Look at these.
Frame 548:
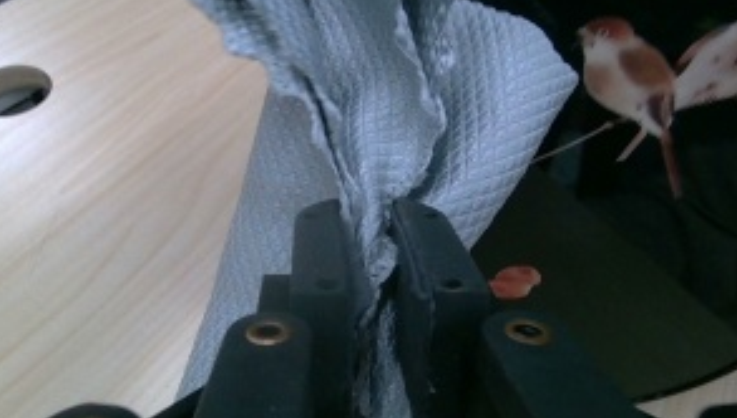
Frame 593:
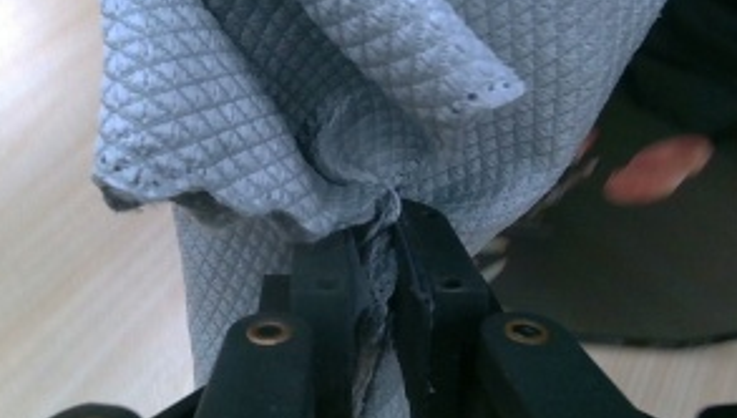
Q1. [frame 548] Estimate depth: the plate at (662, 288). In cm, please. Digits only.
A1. 20.1

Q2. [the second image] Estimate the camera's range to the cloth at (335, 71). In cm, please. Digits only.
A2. 9.5

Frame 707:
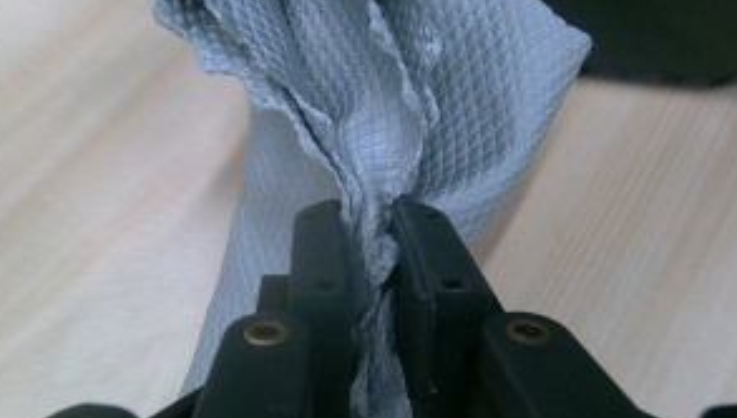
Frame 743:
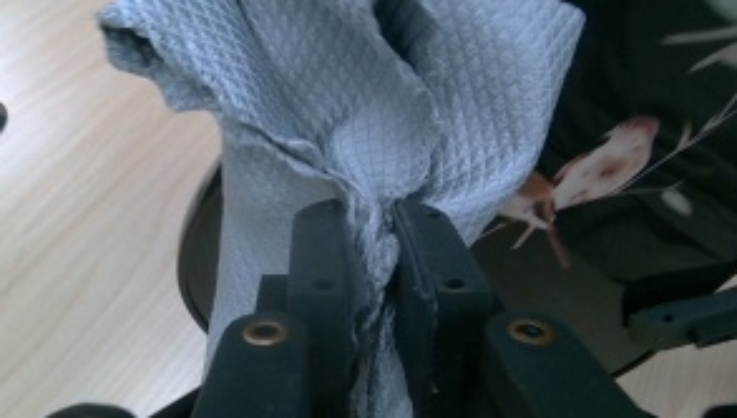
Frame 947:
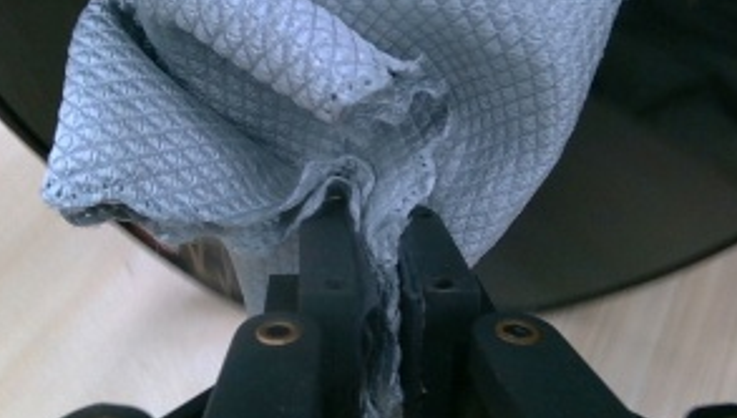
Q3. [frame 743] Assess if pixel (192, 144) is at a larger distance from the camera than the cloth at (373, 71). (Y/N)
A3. Y

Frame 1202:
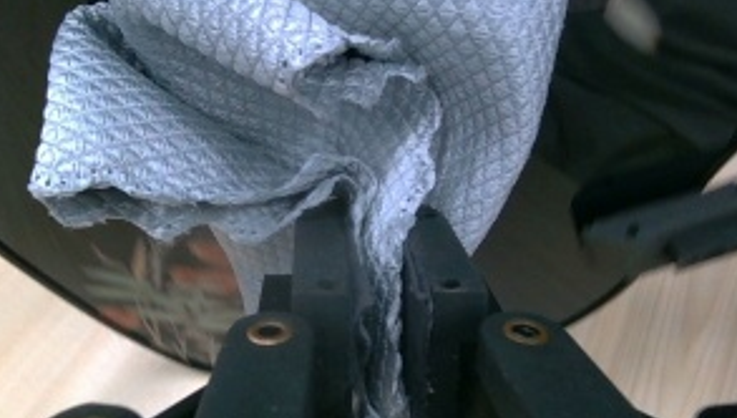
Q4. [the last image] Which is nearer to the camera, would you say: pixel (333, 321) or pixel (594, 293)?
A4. pixel (333, 321)

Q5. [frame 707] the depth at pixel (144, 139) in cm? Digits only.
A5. 15.0

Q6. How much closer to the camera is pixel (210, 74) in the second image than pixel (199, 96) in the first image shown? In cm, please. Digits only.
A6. 26.5

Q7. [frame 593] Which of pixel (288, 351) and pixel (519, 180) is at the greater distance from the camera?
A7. pixel (519, 180)

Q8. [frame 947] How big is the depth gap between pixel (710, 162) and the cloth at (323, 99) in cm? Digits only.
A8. 5.8

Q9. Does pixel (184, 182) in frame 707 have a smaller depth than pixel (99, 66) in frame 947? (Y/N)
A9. N

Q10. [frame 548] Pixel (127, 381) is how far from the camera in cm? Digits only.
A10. 23.1

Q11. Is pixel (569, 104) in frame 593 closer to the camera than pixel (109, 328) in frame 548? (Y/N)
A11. Y

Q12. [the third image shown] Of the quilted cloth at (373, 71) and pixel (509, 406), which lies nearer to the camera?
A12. pixel (509, 406)

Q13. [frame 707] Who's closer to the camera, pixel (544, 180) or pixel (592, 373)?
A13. pixel (592, 373)

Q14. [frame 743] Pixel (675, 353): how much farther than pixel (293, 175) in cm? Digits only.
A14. 22.2

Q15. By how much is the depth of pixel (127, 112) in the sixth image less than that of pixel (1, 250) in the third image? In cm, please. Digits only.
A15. 5.2

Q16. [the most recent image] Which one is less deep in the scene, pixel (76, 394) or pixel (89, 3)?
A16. pixel (89, 3)

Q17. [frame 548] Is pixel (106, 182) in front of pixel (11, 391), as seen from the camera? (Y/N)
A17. N

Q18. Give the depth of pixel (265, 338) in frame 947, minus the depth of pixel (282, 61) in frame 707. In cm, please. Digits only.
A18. -2.7

